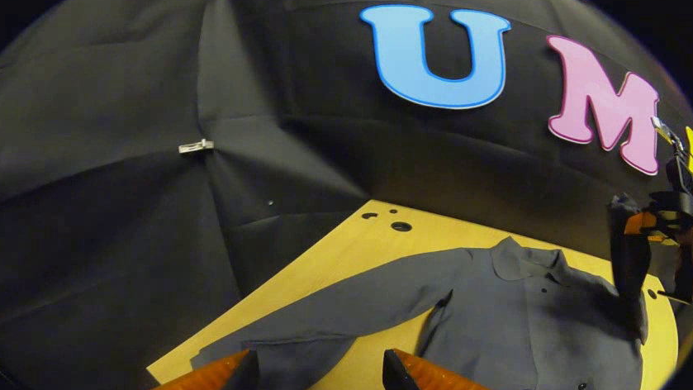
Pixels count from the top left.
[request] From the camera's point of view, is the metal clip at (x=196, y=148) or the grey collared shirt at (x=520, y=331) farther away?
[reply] metal clip
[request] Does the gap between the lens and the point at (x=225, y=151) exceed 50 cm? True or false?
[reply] True
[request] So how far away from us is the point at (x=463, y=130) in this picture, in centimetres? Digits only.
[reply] 56.4
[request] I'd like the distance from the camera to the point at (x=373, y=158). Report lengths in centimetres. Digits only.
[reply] 73.6
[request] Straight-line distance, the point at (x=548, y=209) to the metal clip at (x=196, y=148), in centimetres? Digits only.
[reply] 94.4
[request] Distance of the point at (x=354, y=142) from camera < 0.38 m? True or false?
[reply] False
